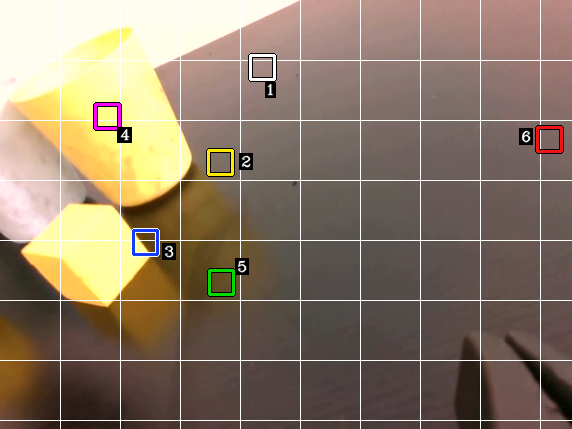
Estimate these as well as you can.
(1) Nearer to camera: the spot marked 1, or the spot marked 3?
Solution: the spot marked 3
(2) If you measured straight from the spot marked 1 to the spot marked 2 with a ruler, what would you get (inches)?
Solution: 4.1 inches
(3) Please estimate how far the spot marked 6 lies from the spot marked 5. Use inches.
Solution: 5.5 inches
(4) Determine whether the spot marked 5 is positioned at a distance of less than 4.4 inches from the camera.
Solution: no
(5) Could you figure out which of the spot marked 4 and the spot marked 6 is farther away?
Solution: the spot marked 4
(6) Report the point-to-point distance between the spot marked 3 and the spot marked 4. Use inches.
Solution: 2.4 inches
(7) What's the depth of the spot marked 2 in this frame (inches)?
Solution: 11.4 inches
